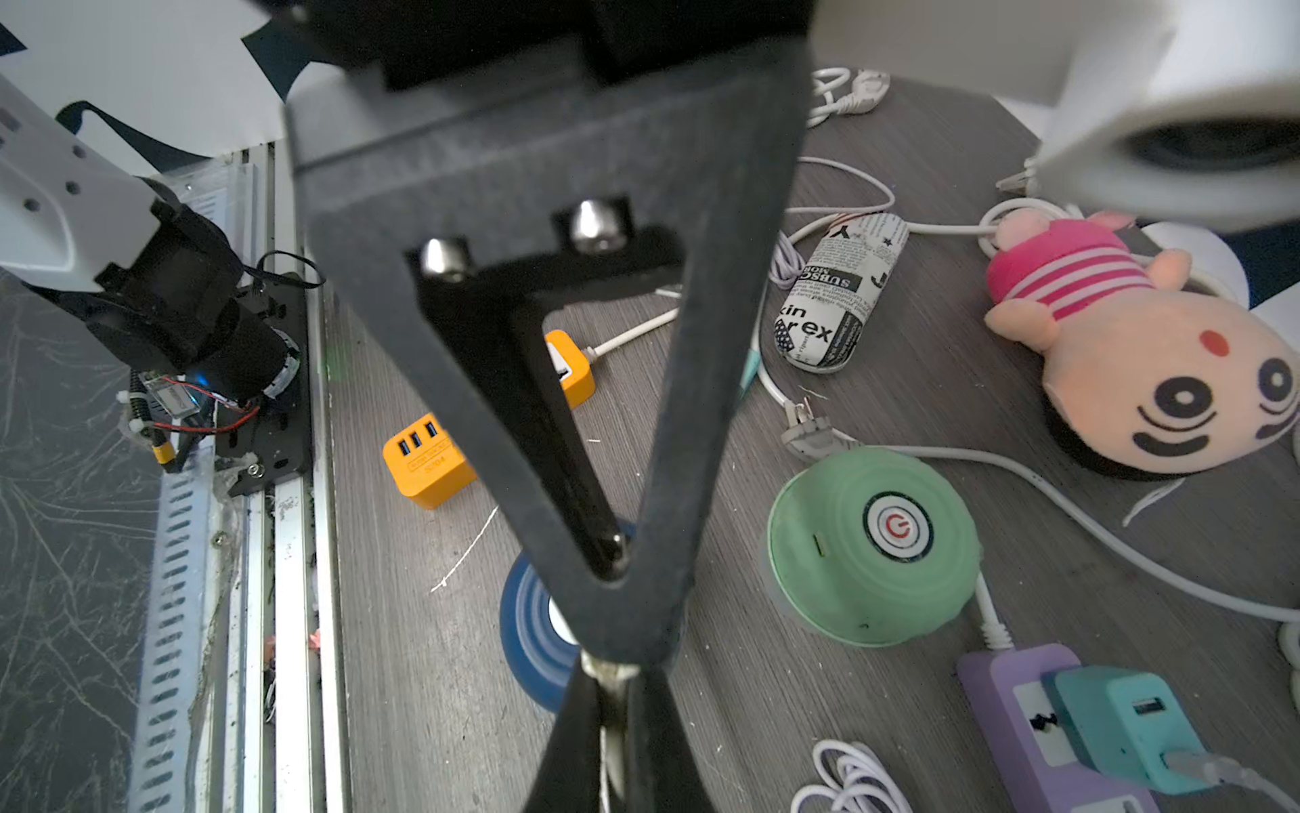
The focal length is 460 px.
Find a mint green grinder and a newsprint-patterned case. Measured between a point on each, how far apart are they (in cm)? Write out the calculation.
Mint green grinder: pixel (872, 549), depth ≈ 19.7 cm
Newsprint-patterned case: pixel (836, 295), depth ≈ 33.1 cm
Difference in the image plane ≈ 14.2 cm
Depth difference = 33.1 − 19.7 = 13.4 cm
Distance = √(difference in the image plane² + depth difference²) = √(14.2² + 13.4²) = 19.5 cm
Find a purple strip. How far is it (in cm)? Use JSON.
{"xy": [1020, 727], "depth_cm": 23.4}
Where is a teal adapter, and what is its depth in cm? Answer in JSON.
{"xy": [1118, 725], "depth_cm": 19.9}
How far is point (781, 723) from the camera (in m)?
0.27
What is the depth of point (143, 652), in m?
0.31
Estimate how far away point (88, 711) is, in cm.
30.2
